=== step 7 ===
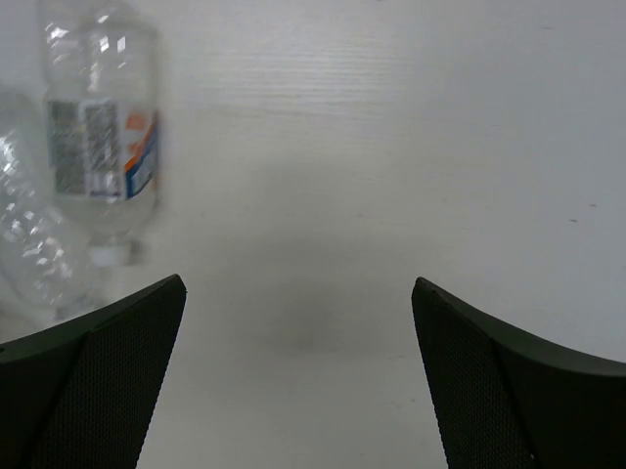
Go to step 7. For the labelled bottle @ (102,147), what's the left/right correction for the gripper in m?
My estimate is 0.145 m to the left.
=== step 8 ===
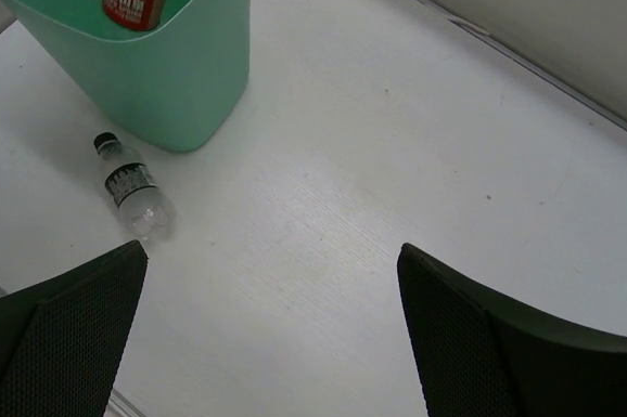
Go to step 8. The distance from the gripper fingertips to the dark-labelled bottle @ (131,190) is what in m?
My estimate: 0.393 m.
